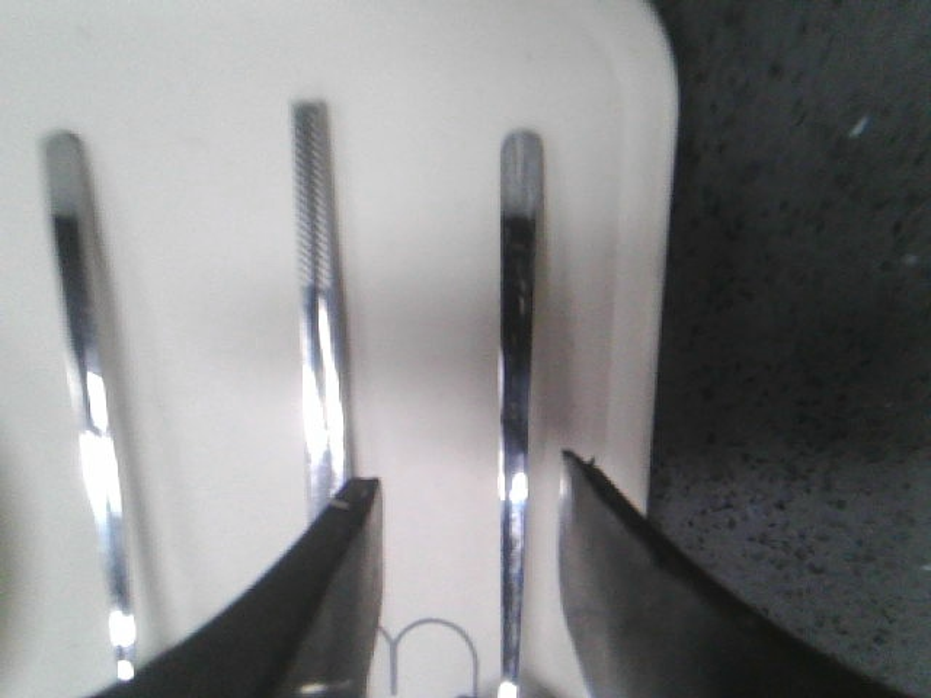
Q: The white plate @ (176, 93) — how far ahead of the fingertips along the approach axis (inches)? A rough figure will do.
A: 3 in.
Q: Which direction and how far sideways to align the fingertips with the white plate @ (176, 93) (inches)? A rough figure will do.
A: Best guess: 3 in left.
